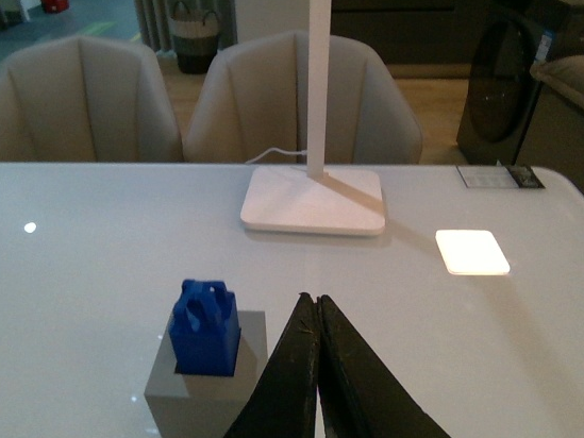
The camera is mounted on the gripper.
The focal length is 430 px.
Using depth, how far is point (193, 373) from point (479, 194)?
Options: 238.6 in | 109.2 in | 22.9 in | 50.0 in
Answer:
22.9 in
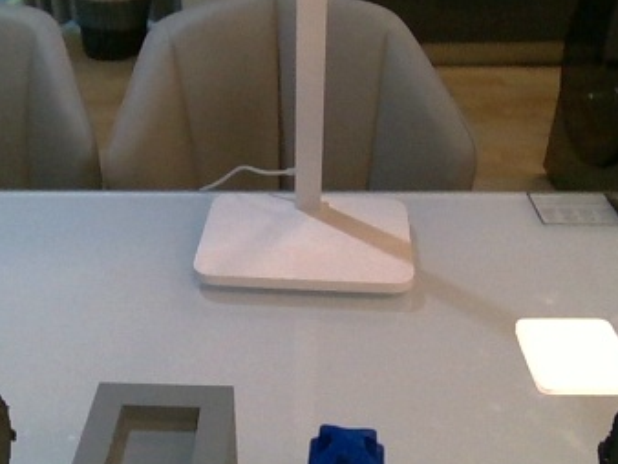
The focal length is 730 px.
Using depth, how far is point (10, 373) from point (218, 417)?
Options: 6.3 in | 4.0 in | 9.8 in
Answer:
9.8 in
